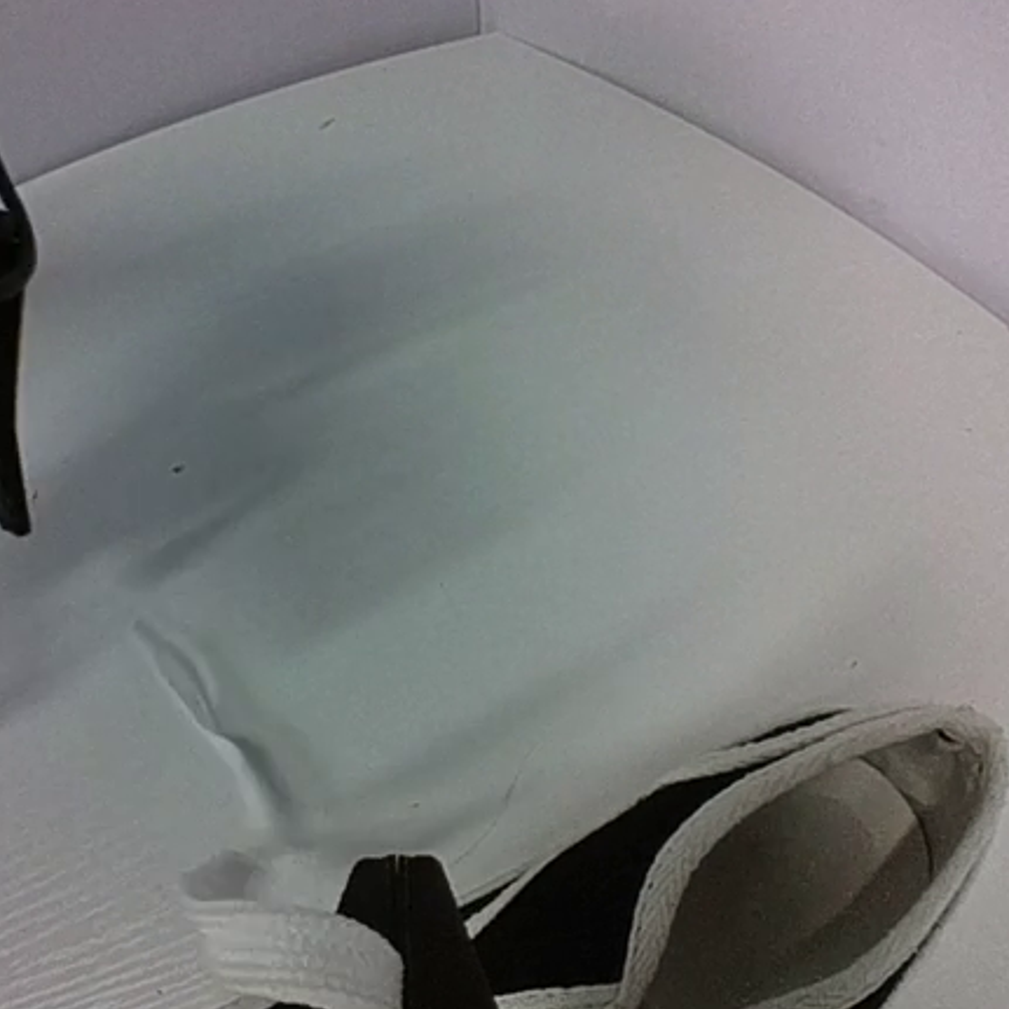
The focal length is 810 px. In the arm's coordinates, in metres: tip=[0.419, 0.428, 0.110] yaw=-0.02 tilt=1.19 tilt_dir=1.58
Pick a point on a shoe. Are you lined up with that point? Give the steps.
Shoe: at (762, 900)
Where the gripper would land, going straight down: (440, 983)
Error right in the image ~ 0.086 m
Error up in the image ~ 0.013 m
Image right, in the arm's axes = (cos(yaw), sin(yaw)) = (cos(-0.02), sin(-0.02)) = (1.000, -0.020)
Image up, in the arm's axes = (-sin(yaw), cos(yaw)) = (0.020, 1.000)
Move = error right * image right + error up * image up = 0.086 * (1.000, -0.020) + 0.013 * (0.020, 1.000) = (0.086, 0.011) m
Target = tip + move = (0.419, 0.428) + (0.086, 0.011) = (0.505, 0.439) m
Distance to move = sqrt(0.086**2 + 0.011**2) = 0.087 m
Lined up (within 0.02 m)? 0.087 >= 0.02, so no
